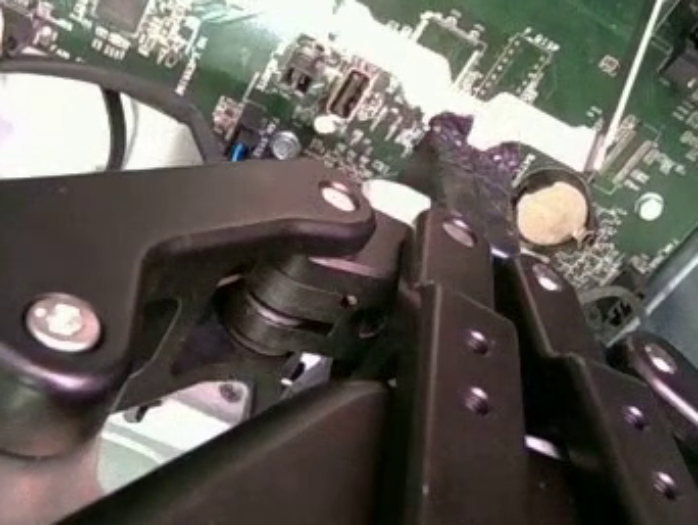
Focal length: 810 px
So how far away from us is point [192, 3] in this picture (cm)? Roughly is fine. Approx. 20 centimeters.
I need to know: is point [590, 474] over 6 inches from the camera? Nope.
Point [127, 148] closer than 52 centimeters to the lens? Yep.
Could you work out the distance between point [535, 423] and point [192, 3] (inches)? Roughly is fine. Approx. 6 inches.
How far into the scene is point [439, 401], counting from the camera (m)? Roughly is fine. Approx. 0.08 meters.
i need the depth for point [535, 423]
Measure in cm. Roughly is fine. Approx. 10 centimeters.
